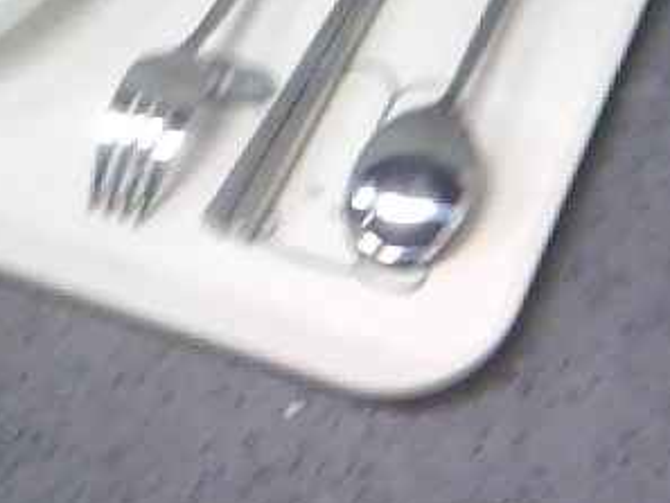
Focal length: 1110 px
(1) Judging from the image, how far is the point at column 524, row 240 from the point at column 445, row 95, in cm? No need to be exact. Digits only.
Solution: 6
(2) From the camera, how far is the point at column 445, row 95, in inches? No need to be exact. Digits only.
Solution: 13
